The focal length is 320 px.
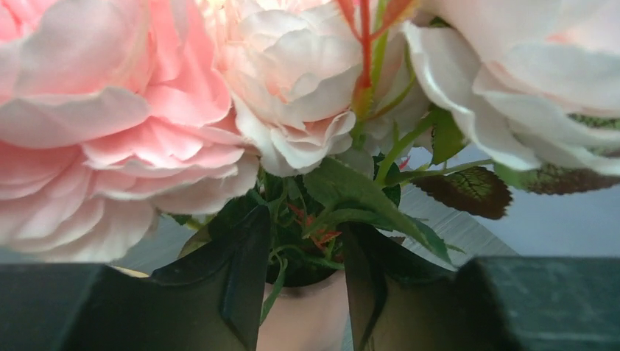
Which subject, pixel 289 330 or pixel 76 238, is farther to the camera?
pixel 289 330

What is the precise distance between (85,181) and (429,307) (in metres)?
0.065

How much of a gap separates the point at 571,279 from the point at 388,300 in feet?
0.119

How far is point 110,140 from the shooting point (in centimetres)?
6.1

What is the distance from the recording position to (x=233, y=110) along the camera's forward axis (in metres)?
0.074

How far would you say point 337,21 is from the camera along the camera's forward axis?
67mm

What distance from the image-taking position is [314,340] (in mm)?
210

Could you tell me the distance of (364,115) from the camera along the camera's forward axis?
0.078 m

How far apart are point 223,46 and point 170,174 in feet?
0.102

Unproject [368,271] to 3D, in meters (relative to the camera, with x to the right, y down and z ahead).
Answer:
(0.015, 0.025, 0.084)

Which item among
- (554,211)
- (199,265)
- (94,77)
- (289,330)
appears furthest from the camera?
(554,211)

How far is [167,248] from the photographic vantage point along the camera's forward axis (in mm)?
483

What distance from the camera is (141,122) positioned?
0.064m

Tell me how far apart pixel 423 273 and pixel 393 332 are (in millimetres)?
16

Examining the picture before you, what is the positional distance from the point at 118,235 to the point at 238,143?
33mm

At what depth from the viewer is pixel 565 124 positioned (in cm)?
5.3

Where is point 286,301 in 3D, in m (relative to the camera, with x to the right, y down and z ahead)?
(-0.013, 0.069, 0.173)

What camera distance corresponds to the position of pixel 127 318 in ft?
0.133

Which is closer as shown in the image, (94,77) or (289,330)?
(94,77)

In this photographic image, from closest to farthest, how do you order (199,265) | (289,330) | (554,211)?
1. (199,265)
2. (289,330)
3. (554,211)

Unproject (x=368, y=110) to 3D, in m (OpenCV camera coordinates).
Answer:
(0.014, -0.016, 0.077)

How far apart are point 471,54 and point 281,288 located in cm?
14.5

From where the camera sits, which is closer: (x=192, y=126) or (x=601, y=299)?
(x=601, y=299)
